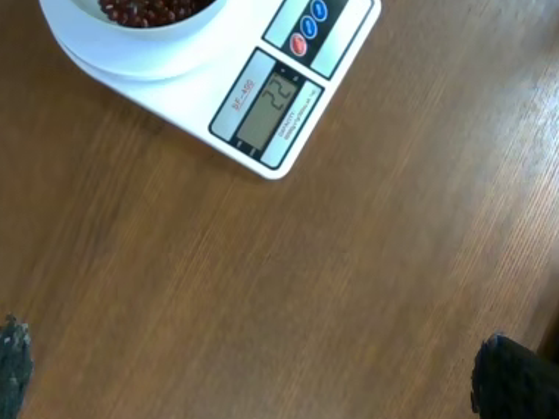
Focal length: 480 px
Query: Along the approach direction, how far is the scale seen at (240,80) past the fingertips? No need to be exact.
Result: 255 millimeters.
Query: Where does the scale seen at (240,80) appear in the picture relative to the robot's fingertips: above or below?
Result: Above.
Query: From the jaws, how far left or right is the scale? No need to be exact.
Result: Left 13 millimeters.
